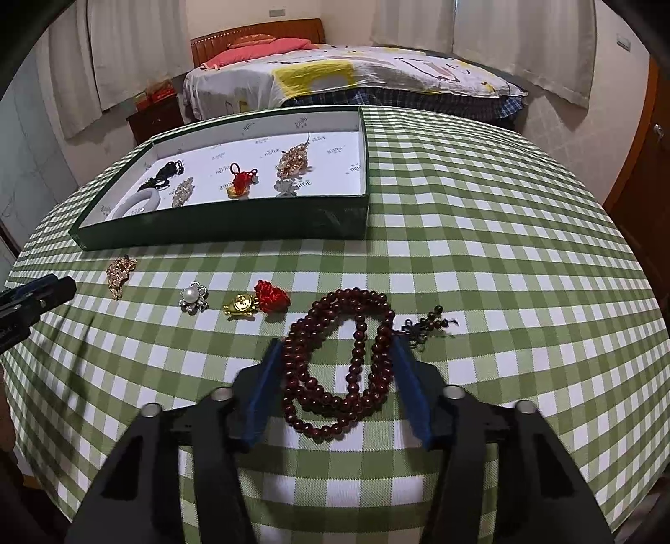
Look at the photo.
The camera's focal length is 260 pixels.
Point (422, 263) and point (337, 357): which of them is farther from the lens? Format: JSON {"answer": "point (422, 263)"}
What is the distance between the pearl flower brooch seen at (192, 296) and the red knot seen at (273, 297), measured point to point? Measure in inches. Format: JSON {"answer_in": 2.3}
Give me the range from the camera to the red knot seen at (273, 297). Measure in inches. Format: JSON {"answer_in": 5.2}
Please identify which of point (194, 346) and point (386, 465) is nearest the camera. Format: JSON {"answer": "point (386, 465)"}
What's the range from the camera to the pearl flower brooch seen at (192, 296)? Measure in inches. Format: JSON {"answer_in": 5.6}
